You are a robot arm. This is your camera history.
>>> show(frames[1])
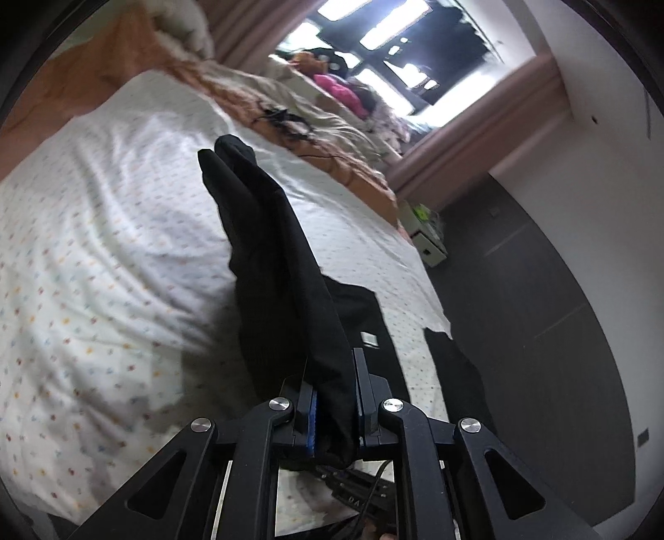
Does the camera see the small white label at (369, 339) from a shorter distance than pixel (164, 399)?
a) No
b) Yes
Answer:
a)
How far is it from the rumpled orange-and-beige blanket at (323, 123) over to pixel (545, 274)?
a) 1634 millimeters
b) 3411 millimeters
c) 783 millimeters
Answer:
a)
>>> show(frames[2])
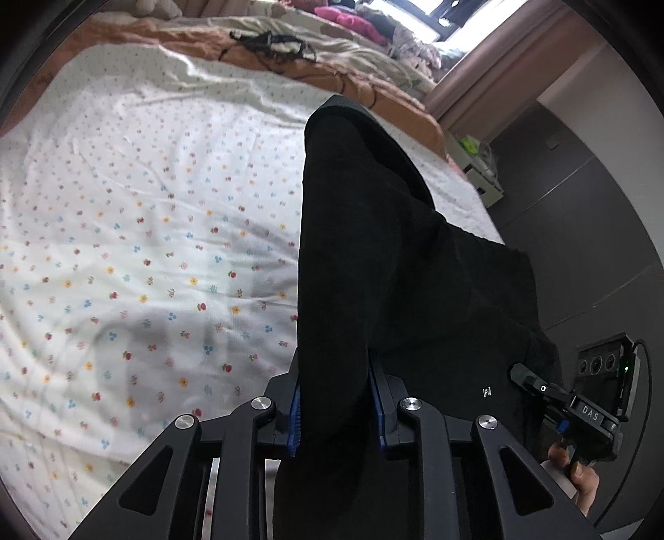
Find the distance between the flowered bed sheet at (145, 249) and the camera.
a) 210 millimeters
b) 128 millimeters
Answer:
a)
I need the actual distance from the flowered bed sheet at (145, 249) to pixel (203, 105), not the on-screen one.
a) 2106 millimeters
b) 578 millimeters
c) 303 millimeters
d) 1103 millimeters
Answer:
c)
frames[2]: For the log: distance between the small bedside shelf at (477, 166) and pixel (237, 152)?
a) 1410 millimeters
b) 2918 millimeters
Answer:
a)
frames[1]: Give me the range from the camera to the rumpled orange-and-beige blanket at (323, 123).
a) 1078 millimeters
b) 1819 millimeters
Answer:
a)
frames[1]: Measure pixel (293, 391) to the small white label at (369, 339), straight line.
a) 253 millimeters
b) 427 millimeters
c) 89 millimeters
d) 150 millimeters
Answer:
b)
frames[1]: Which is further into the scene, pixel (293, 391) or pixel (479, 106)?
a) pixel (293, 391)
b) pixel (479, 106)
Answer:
b)
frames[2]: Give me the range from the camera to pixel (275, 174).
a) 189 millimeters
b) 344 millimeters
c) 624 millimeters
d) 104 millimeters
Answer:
b)
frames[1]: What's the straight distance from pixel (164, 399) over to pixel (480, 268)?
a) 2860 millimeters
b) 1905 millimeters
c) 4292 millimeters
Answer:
b)
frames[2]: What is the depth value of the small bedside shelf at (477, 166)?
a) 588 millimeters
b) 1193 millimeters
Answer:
b)
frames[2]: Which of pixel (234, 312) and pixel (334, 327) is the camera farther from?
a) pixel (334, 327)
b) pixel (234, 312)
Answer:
b)
